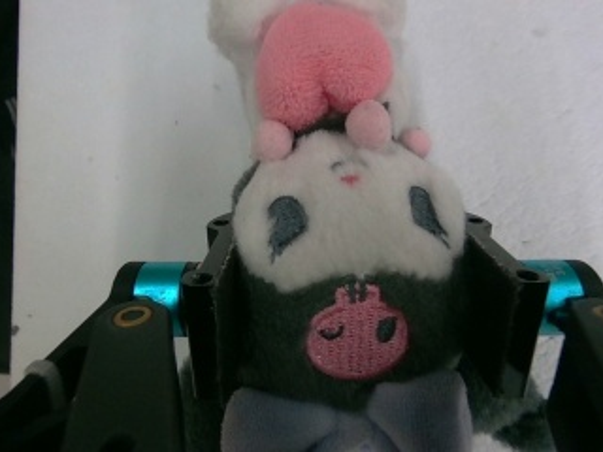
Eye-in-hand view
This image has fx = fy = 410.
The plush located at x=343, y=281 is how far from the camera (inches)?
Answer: 2.4in
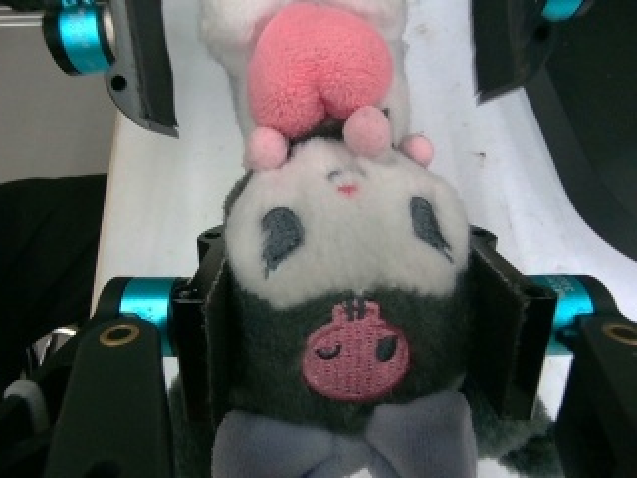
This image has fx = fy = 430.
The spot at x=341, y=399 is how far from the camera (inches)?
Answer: 2.5in
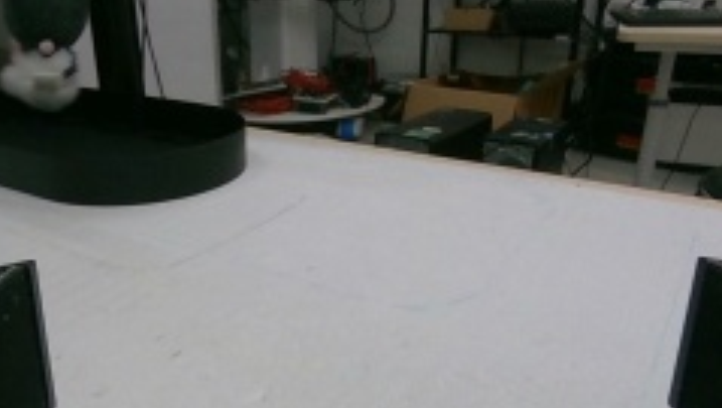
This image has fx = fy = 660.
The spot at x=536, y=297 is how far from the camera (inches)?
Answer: 11.3in
